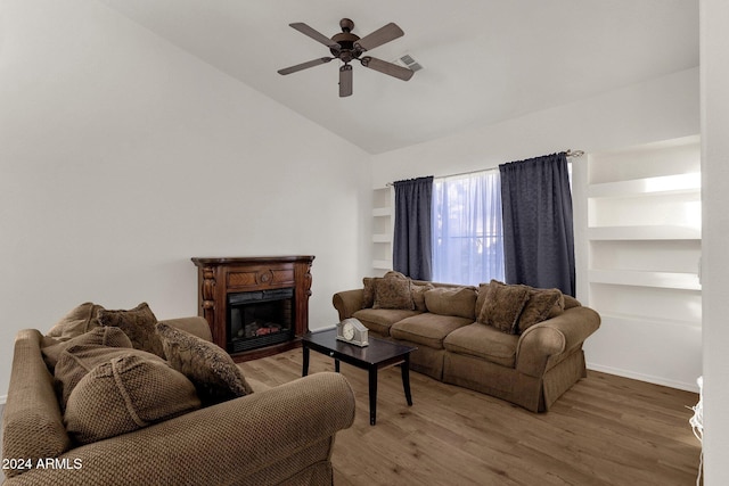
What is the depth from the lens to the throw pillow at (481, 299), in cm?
365.6
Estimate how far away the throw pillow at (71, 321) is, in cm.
205.7
